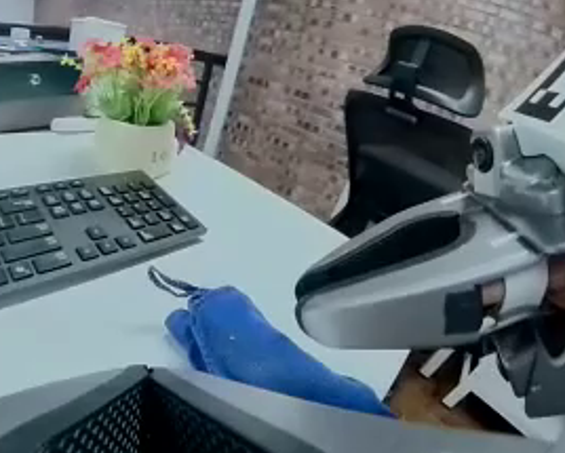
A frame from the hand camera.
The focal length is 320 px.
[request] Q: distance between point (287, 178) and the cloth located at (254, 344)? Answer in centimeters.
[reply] Straight-line distance, point (287, 178) to the cloth located at (254, 344): 223.3 centimeters.
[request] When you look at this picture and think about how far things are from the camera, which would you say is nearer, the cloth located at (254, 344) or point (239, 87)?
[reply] Of the cloth located at (254, 344) and point (239, 87), nearest the camera position is the cloth located at (254, 344).
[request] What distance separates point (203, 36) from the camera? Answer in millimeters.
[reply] Along the camera's viewing axis, point (203, 36) is 2443 millimeters out.
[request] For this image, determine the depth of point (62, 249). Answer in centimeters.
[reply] The depth of point (62, 249) is 20.3 centimeters.
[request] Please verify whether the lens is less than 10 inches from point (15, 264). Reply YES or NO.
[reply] YES
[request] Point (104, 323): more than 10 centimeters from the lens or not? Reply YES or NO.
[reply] YES
